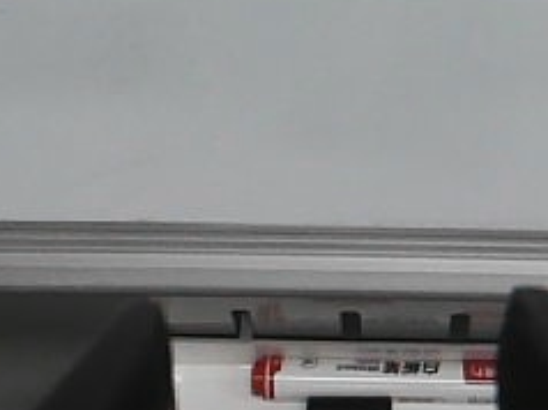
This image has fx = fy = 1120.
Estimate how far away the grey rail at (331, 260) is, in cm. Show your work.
Physical size: about 1.5 cm
Opposite edges: (331, 290), (332, 230)
Apparent size = sqrt((332 - 331)^2 + (290 - 230)^2) = 60 px
Distance = focal length * physical size / apparent size = 1120 * 1.5 / 60 = 28.0 cm
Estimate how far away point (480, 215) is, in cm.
28.9
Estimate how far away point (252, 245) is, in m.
0.293
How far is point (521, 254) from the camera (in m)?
0.289
